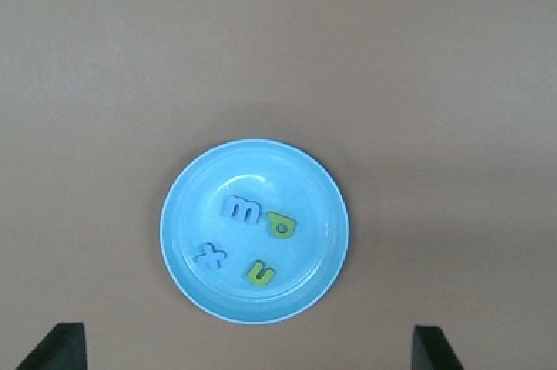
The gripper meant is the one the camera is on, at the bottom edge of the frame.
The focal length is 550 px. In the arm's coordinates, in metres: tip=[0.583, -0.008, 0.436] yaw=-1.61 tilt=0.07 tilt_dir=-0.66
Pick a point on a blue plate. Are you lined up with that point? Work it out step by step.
Blue plate: at (255, 219)
Going straight down, the gripper lands at: (258, 194)
Gap right in the image ≈ -0.003 m
Gap up in the image ≈ -0.027 m
Image right, in the arm's axes = (cos(yaw), sin(yaw)) = (cos(-1.61), sin(-1.61)) = (-0.039, -0.999)
Image up, in the arm's axes = (-sin(yaw), cos(yaw)) = (0.999, -0.039)
Move = gap right × image right + gap up × image up = -0.003 × (-0.039, -0.999) + (-0.027) × (0.999, -0.039) = (-0.027, 0.004) m
New position = tip + move = (0.583, -0.008) + (-0.027, 0.004) = (0.556, -0.004) m
Distance to move = √((-0.027)² + 0.004²) = 0.027 m
Lined up (within 0.02 m)? 0.027 ≥ 0.02, so no
